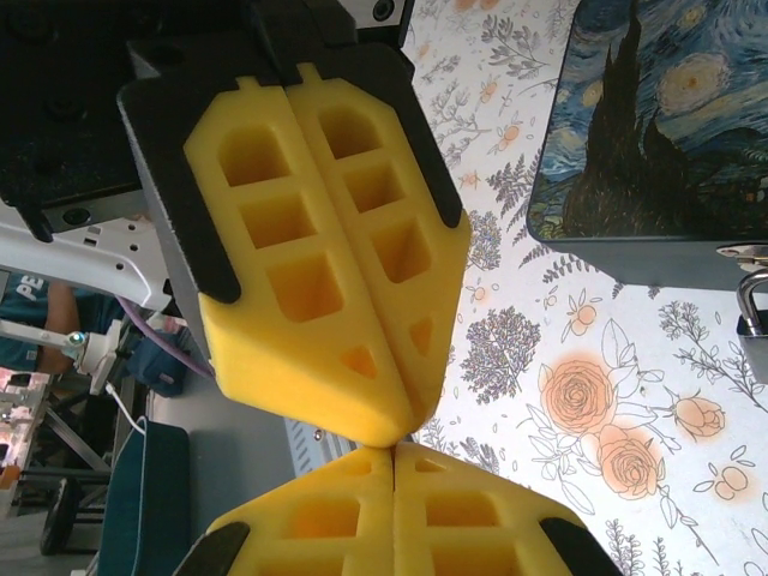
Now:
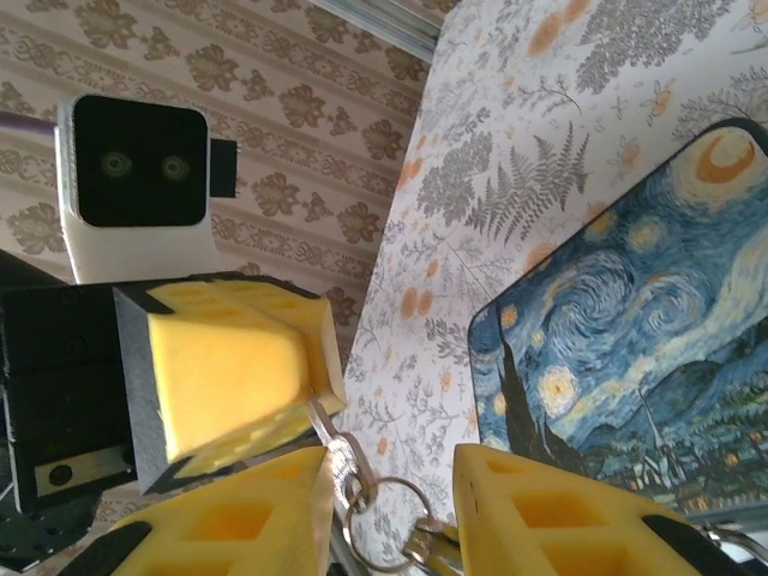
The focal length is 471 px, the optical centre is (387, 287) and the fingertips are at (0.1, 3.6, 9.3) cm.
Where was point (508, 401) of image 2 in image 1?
[607, 91]
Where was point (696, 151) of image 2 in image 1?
out of view
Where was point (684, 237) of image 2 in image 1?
out of view
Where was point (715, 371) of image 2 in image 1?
out of view
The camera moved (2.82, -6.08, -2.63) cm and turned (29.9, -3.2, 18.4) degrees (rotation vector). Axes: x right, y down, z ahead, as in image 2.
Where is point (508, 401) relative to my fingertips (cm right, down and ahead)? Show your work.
Same point in image 1: (607, 91)
Lens distortion: small
Without the rotation = (607, 91) rotated by (-29.9, 3.2, -18.4) degrees = (585, 284)
Parallax in y = 284 - 401 = -117 px
Pixels from centre = 284 - 287 = -3 px
Depth = (focal length × move down - pixels from centre × move ahead) / parallax = (471 × (-6.08) - (-3) × (-2.63)) / (-117) = (-2863.68 - 7.89) / (-117) = -2871.57 / (-117) = 24.5 cm
Right of the camera = (x - centre x) × depth / focal length = (508 - 387) × 24.5 / 471 = 6.3 cm
Down from the camera = (y - centre y) × depth / focal length = (401 - 287) × 24.5 / 471 = 5.9 cm
From the fingertips = (right, down, depth) - fingertips = (6.3, 5.9, 24.5) - (0.1, 3.6, 9.3) = (6.2, 2.3, 15.2) cm
Would closing now pinch that exact spot? no
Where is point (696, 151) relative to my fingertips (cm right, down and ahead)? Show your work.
Same point in image 1: out of view, so can't triangulate
Depth ≈ 17.9 cm
Right of the camera ≈ 11.9 cm
Down from the camera ≈ -5.2 cm
From the fingertips = (right, down, depth) - fingertips = (11.9, -5.2, 17.9) - (0.1, 3.6, 9.3) = (11.8, -8.8, 8.6) cm
Would closing now pinch that exact spot? no
